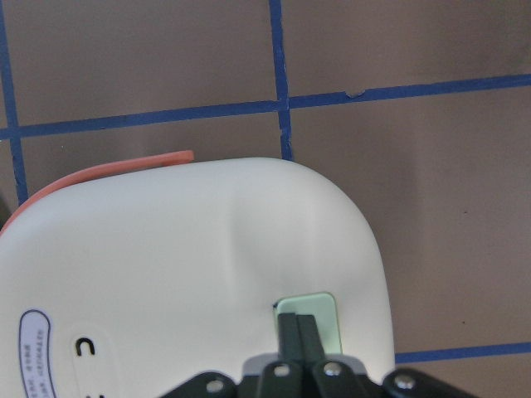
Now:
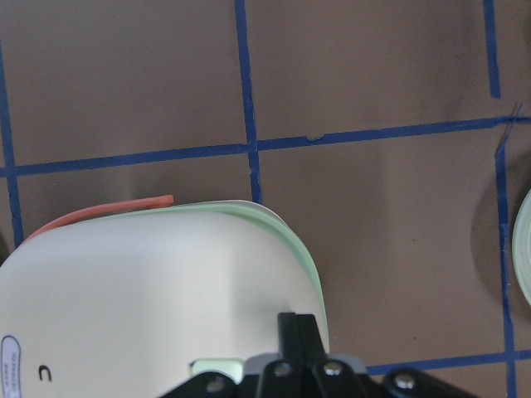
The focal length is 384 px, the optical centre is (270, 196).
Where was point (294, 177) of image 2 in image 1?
[331, 139]
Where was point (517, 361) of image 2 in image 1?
out of view
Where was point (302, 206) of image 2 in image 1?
[339, 172]
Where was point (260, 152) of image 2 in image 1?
[291, 110]
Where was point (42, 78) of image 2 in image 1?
[46, 26]
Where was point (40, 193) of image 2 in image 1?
[46, 157]
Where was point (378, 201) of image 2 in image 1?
[427, 167]
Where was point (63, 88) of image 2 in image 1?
[70, 37]
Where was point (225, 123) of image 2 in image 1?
[252, 77]
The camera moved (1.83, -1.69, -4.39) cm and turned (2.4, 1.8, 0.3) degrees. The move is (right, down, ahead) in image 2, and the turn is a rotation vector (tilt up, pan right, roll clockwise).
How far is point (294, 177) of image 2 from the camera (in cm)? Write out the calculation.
Match in image 1: (331, 139)
Lens distortion: small
Corrected for the turn = (331, 139) rotated by (-2.4, -1.8, -0.3) degrees = (318, 155)
Disparity in x = 318 - 294 = 24 px
Pixels from centre = 318 - 270 = 48 px
Depth = (focal length * move right - pixels from centre * move ahead) / disparity = (384 * 1.83 - 48 * (-4.39)) / 24 = (702.72 - (-210.72)) / 24 = 913.44 / 24 = 38.1 cm
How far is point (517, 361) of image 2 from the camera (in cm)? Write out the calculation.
Match in image 1: out of view, so can't triangulate
Depth ≈ 39.4 cm
